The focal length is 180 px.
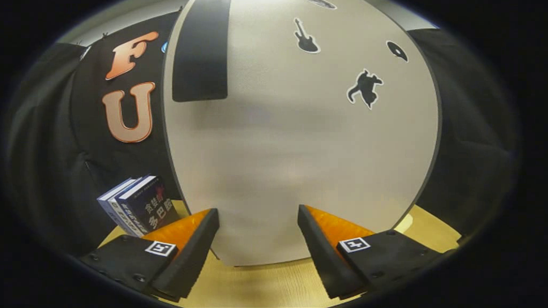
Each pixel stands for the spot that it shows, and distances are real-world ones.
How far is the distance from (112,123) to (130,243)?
812 millimetres

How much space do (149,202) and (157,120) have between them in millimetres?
412

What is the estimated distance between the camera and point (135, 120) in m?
0.547

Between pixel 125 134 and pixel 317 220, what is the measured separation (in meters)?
0.812

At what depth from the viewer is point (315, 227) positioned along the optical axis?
0.120m

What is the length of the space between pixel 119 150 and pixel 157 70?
44.2 cm

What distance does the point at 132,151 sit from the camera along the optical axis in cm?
58.1

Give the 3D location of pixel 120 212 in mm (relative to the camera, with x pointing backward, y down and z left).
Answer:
(-250, 150, 329)

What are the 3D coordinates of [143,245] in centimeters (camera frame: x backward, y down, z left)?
(-6.7, 6.2, 7.4)

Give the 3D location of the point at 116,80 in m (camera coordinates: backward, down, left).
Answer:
(-0.470, -0.385, 0.691)

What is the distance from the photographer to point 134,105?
1.734 feet

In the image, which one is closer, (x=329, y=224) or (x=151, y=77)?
(x=329, y=224)

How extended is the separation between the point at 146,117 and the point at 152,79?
18.5 cm

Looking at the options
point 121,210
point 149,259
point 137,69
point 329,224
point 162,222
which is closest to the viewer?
point 149,259

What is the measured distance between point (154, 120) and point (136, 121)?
3.78 inches

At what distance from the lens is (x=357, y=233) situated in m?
0.102

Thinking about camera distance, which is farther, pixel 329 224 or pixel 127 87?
pixel 127 87

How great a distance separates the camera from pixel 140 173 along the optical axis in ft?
2.017

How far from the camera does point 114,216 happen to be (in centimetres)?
25.2

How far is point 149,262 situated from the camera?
2.11 inches

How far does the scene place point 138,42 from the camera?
1.419 feet

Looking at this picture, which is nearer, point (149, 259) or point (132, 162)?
point (149, 259)

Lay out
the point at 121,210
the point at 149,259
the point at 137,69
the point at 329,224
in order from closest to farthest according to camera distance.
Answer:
the point at 149,259 < the point at 329,224 < the point at 121,210 < the point at 137,69
